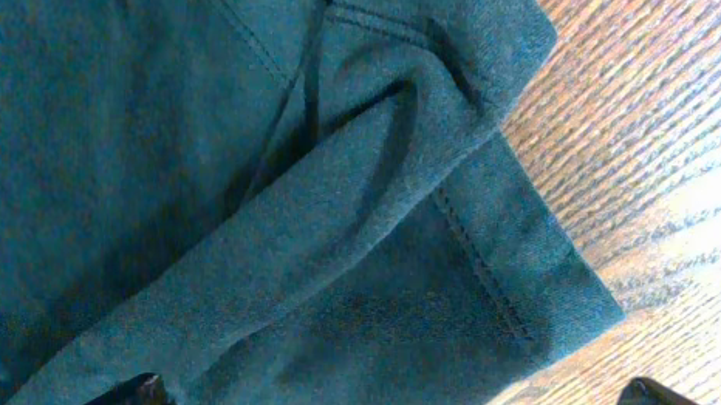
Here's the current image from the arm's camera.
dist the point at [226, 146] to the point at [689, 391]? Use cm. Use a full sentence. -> The Euclidean distance from the point at [226, 146] to the point at [689, 391] measures 14.6 cm.
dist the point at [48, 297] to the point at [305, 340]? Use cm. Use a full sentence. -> The Euclidean distance from the point at [48, 297] to the point at [305, 340] measures 10.2 cm.
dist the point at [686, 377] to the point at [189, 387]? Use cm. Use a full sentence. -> The Euclidean distance from the point at [686, 377] to the point at [189, 387] measures 14.8 cm.
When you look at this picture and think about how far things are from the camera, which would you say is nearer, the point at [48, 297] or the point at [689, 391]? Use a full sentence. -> Comparing the point at [48, 297] with the point at [689, 391], the nearer to the camera is the point at [689, 391].
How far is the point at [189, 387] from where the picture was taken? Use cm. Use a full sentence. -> Seen from the camera, the point at [189, 387] lies at a depth of 16.5 cm.
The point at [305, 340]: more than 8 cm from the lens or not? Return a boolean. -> True
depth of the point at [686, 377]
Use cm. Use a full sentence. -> From where the picture was taken, the point at [686, 377] is about 12.4 cm away.
